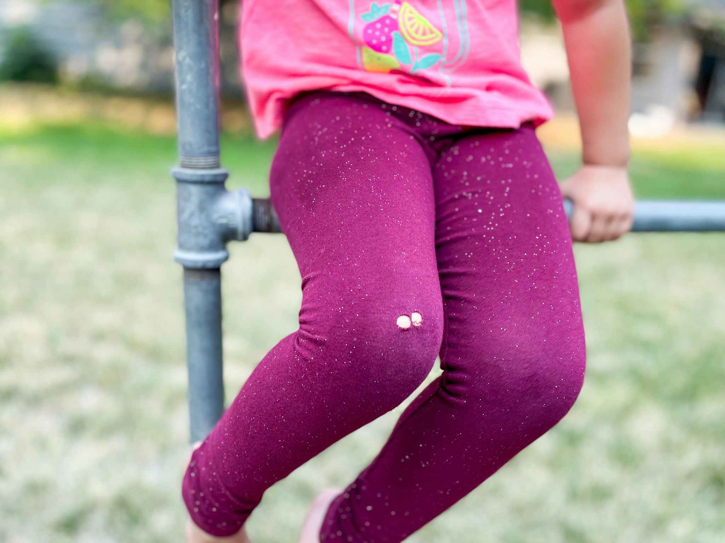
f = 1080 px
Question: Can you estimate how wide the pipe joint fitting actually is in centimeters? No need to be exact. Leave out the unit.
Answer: 6

